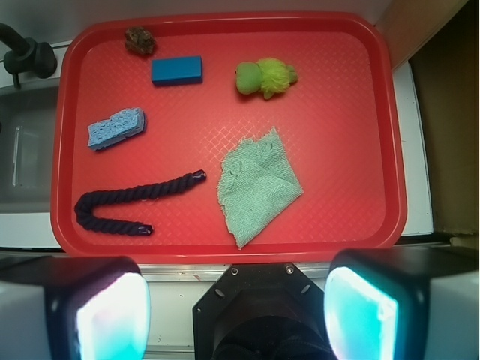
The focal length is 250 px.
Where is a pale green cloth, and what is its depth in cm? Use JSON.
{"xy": [256, 184], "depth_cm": 28.1}
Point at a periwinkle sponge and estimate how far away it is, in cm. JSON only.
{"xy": [117, 129], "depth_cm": 28.2}
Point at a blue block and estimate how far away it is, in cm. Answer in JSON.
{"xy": [176, 70], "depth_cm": 29.2}
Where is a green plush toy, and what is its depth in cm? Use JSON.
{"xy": [264, 77], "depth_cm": 27.3}
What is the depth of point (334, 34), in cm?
30.6
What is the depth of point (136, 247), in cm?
28.6
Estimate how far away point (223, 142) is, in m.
0.295
